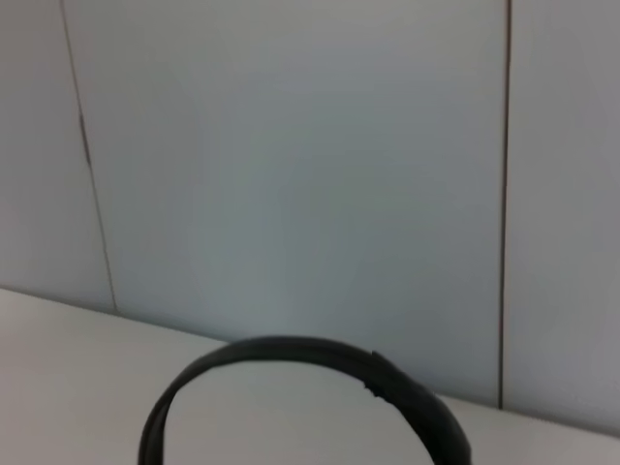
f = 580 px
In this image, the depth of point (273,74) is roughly 17.6 inches.
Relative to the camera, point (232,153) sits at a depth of 19.1 inches.
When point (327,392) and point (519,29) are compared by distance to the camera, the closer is point (519,29).
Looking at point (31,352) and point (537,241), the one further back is point (31,352).
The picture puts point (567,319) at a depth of 15.3 inches.
